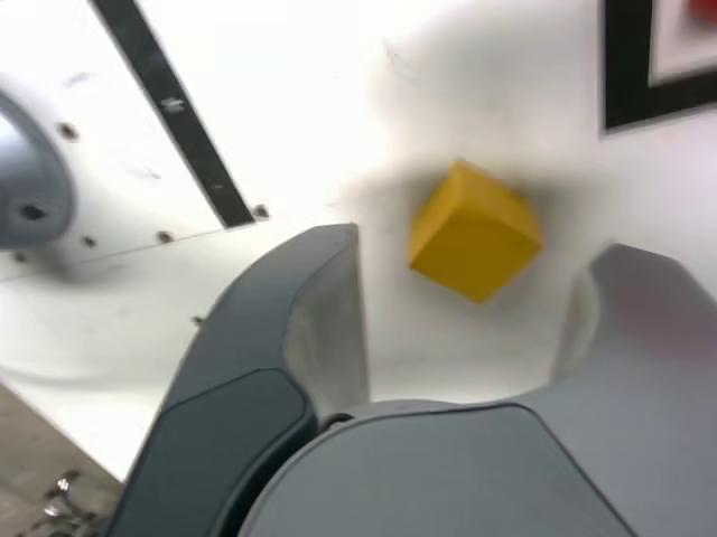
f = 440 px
<question>need distance the yellow cube at <473, 232> to the narrow black strip at <174, 112>
I need it in centimetres.</question>
<answer>14.8 centimeters.</answer>
<question>Check which of the narrow black strip at <174, 112> and the point at <47, 213> is farther from the camera.</question>
<answer>The point at <47, 213>.</answer>
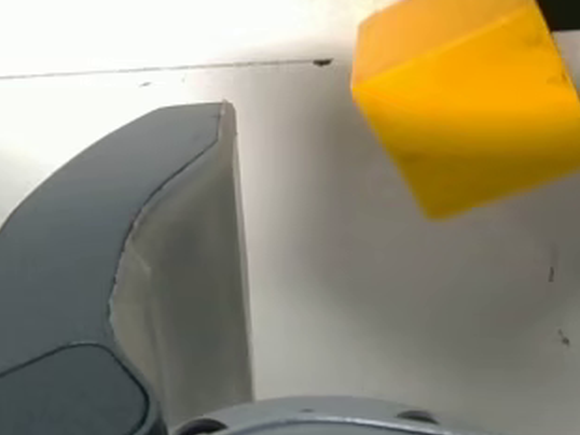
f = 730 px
<question>need distance the point at <357, 133> to the yellow cube at <476, 86>
I need it in centimetres.</question>
<answer>6.2 centimeters.</answer>
<question>Check which of the yellow cube at <476, 86> and the point at <41, 2> is farther from the camera.</question>
<answer>The point at <41, 2>.</answer>
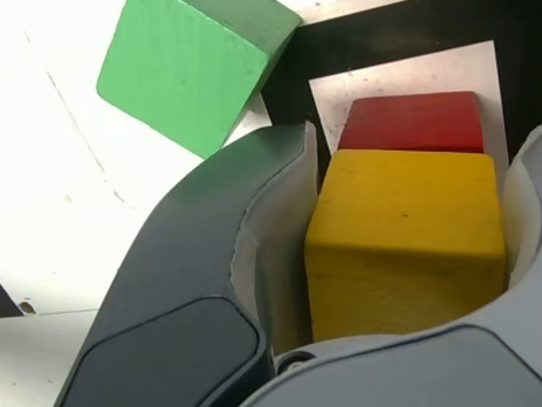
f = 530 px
<question>need distance the point at <160, 101> to the matte yellow cube at <405, 238>
I need it in centimetres.</question>
<answer>8.2 centimeters.</answer>
<question>Check which of the matte yellow cube at <405, 238> and the point at <200, 272> is farther from the camera.</question>
<answer>The matte yellow cube at <405, 238>.</answer>
